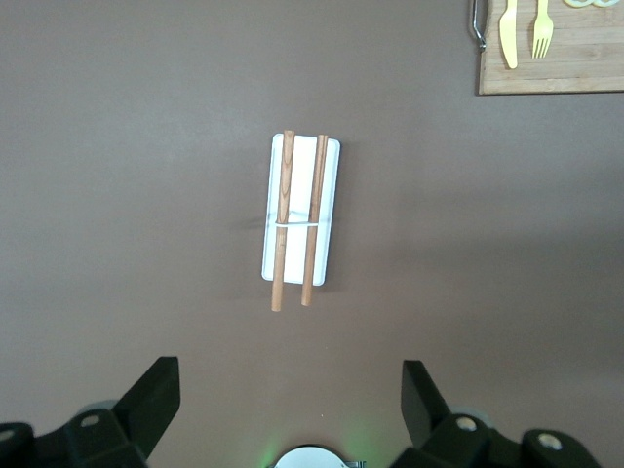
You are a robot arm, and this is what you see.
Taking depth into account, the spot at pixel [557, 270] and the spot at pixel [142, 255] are 700 millimetres apart.
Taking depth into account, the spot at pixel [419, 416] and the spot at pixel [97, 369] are 732 millimetres apart.
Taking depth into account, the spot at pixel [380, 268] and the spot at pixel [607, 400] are 483 millimetres apart.
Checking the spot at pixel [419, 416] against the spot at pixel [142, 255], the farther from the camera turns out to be the spot at pixel [142, 255].
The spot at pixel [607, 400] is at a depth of 675 millimetres.
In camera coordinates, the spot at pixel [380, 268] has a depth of 636 millimetres.
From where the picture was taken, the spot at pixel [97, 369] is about 686 millimetres away.
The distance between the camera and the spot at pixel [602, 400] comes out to 675 millimetres.
